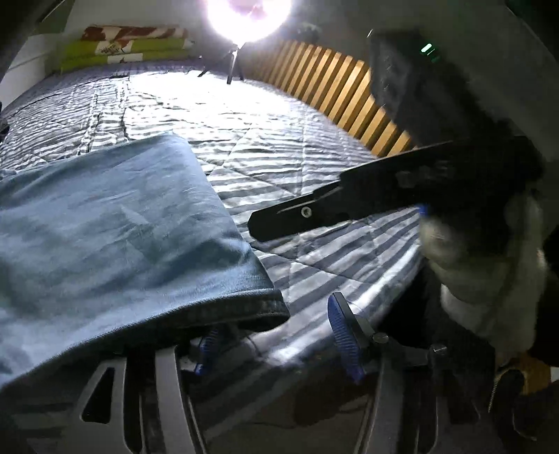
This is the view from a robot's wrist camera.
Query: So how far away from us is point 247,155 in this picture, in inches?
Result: 12 inches
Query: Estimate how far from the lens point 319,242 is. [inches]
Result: 9 inches
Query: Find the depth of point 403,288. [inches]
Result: 9 inches
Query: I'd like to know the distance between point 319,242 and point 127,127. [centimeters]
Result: 34 centimeters
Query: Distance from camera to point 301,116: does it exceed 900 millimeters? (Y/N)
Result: N
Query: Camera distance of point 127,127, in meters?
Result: 0.25 meters
